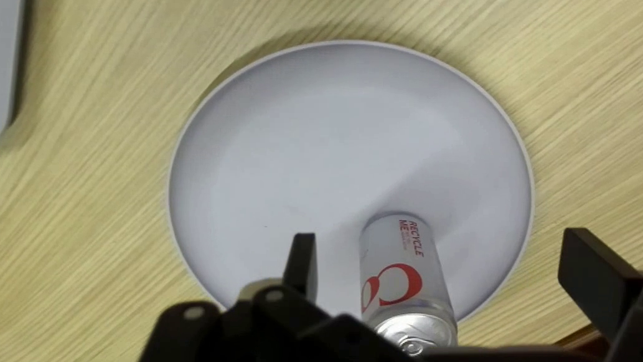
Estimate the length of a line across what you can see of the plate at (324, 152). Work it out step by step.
Real size ≈ 25.4 cm
Edges: (170, 167), (531, 187)
Apparent size = √((531 - 170)² + (187 - 167)²) = 362 px
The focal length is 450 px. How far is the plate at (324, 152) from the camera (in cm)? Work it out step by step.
Distance from the camera = focal length × real size / apparent size = 450 × 25.4 / 362 = 31.6 cm
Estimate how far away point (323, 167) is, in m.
0.33
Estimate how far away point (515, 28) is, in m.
0.28
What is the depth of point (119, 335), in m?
0.42
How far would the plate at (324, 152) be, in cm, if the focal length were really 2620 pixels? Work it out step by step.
Distance from the camera = focal length × real size / apparent size = 2620 × 25.4 / 362 = 183.8 cm
